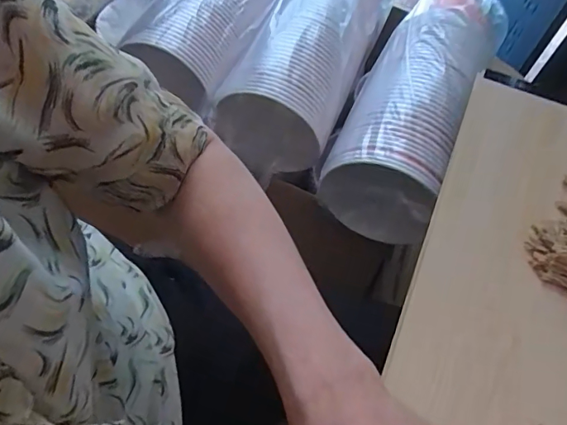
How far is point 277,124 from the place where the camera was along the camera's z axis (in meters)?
0.624

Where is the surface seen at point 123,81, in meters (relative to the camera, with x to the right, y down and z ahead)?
(-0.094, -0.077, 0.266)

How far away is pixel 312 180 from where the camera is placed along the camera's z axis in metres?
0.727

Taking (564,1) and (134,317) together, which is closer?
(134,317)

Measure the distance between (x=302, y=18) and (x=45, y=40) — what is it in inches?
20.69

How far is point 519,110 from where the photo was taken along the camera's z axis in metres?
0.579

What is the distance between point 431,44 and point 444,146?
192mm

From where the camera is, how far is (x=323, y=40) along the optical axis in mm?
657

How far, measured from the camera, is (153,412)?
0.406 m

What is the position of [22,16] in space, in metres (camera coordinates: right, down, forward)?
(-0.122, -0.092, 0.209)

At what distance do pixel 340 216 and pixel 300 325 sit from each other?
43.1cm

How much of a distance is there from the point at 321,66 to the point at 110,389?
1.582ft

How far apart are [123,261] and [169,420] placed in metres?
0.162

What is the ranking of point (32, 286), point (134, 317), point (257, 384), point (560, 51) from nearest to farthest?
point (32, 286)
point (134, 317)
point (257, 384)
point (560, 51)

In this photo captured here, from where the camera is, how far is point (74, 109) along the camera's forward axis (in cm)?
23.8

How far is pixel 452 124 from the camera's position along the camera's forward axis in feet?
1.951

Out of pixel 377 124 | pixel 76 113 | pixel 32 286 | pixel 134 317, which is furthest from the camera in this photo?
pixel 377 124

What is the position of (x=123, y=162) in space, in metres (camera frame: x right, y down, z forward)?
(-0.098, -0.031, 0.280)

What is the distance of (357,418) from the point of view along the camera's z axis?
0.682 ft

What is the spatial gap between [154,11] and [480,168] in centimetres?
51.2

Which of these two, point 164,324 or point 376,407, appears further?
point 164,324

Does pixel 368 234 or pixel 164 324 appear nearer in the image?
pixel 164 324

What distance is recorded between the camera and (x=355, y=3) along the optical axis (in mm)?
711
